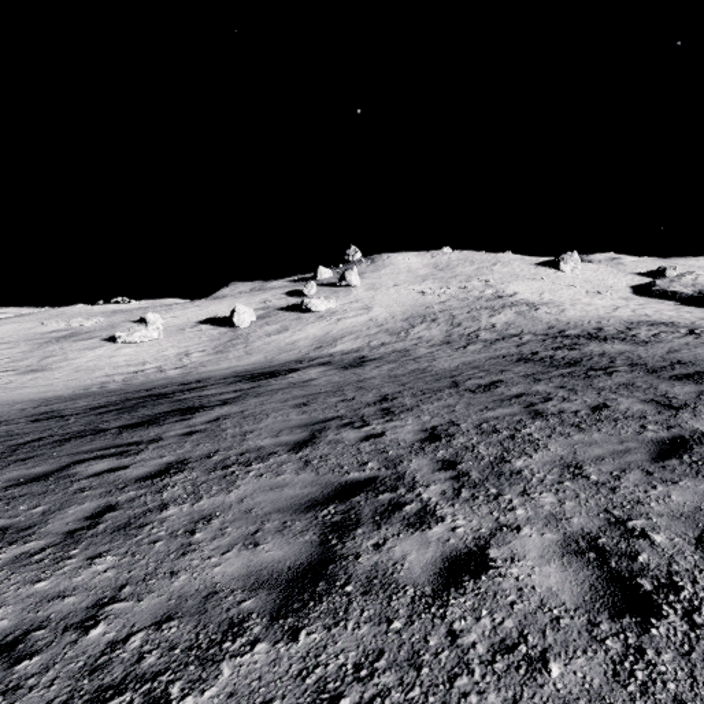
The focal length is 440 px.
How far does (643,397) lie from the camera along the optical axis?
8.09 metres

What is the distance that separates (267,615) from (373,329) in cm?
3402

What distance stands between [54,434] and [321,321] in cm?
3185

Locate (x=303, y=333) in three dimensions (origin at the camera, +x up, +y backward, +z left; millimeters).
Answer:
(1519, -38184, 4182)

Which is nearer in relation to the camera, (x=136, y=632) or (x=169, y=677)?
(x=169, y=677)

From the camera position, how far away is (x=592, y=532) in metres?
3.48

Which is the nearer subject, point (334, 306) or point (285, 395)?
point (285, 395)

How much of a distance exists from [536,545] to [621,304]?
48.0m

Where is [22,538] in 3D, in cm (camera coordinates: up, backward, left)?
(-191, -443, 336)

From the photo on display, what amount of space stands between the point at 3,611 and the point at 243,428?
5.94 meters

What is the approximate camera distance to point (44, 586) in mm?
3459

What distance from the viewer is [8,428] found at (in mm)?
12670

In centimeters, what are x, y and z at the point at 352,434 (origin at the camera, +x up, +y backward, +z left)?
(-144, -750, -2)

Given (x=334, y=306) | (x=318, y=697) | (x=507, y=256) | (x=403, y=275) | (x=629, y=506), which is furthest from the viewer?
(x=507, y=256)

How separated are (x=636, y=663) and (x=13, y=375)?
1473 inches

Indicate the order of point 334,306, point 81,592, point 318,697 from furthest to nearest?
point 334,306 → point 81,592 → point 318,697

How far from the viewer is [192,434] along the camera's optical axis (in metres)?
8.90

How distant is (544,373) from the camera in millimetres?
12388

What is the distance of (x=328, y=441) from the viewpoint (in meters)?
7.20

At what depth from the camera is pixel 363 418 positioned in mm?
8787

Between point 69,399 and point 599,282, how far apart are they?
6348 centimetres

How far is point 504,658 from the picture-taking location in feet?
7.42

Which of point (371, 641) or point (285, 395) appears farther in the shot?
point (285, 395)
